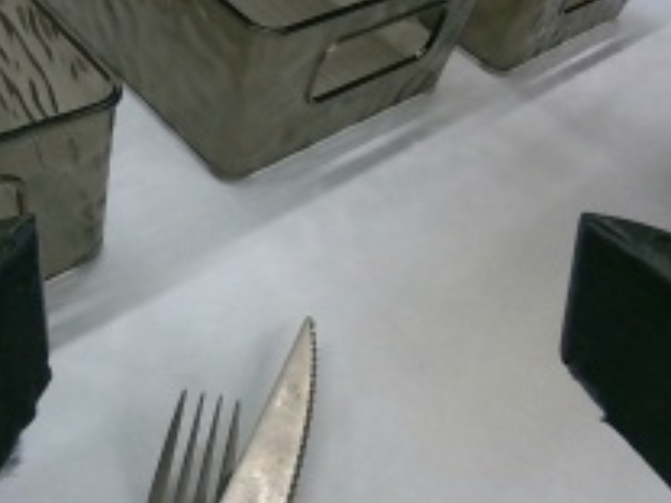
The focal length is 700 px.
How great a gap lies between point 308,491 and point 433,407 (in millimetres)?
56

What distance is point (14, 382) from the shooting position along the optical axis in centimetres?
8.3

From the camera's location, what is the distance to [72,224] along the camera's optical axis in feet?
0.725

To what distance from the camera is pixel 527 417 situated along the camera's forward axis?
0.851 feet

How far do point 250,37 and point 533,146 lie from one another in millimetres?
184

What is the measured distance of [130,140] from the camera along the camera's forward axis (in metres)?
0.288

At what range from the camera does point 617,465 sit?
0.258 m

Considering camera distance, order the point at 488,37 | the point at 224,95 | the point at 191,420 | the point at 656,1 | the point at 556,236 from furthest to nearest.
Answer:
the point at 656,1, the point at 488,37, the point at 556,236, the point at 224,95, the point at 191,420

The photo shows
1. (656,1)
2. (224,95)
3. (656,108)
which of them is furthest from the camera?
(656,1)

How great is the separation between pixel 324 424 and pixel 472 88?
223 millimetres

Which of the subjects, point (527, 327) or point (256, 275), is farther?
point (527, 327)

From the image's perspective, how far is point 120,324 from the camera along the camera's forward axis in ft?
0.769

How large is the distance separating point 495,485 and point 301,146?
15.6cm

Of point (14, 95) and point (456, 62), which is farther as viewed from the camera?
point (456, 62)

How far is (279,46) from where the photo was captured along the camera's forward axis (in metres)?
0.242

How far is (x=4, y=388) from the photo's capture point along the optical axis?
8.0cm

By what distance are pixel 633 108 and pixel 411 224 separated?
0.191m

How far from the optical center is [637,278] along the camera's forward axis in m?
0.089

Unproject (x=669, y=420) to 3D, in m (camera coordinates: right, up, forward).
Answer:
(0.038, -0.019, 0.087)

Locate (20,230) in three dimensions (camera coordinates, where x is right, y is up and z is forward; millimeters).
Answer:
(-41, 3, 88)

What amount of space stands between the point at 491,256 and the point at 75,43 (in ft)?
0.619

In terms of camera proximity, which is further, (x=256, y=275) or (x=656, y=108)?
(x=656, y=108)

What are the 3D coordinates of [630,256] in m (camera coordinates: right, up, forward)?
(0.035, 0.000, 0.090)
